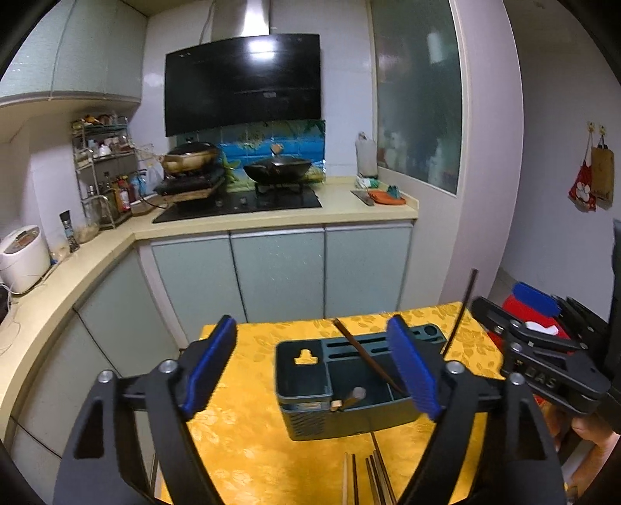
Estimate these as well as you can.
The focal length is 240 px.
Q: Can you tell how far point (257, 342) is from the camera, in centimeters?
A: 47.7
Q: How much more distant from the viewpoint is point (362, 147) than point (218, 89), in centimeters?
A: 27.6
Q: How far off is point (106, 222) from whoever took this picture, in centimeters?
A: 84.6
